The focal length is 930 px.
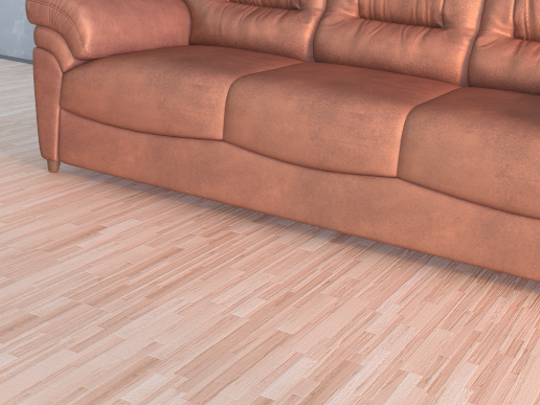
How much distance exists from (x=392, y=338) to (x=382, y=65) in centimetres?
125

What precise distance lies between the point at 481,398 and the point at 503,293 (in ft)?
2.08

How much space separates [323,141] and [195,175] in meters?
0.47

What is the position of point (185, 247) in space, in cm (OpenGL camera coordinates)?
(-24, -13, -264)

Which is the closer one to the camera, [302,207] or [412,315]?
[412,315]

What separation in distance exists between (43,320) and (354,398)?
2.34 feet

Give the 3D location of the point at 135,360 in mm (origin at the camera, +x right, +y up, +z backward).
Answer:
(-283, -330, -1960)

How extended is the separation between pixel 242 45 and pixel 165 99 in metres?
0.62

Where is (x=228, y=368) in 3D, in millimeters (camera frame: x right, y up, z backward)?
(-88, -346, -1972)

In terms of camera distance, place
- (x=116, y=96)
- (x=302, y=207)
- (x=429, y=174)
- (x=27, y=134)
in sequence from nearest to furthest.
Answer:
(x=429, y=174)
(x=302, y=207)
(x=116, y=96)
(x=27, y=134)

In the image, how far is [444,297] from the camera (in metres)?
2.49

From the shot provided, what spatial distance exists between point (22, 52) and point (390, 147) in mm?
3360

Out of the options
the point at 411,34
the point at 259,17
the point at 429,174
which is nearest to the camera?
the point at 429,174

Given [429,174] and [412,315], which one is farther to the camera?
[429,174]

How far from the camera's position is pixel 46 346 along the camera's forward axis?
197cm

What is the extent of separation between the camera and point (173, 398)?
1831 millimetres

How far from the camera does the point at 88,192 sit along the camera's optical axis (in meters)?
3.05

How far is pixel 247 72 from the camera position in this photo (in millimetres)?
2937

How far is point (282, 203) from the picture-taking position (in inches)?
111

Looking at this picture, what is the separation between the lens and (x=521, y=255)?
2.52 meters

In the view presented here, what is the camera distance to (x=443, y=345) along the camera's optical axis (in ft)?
7.22

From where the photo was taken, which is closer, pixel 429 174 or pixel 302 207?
pixel 429 174

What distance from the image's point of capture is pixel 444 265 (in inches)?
107
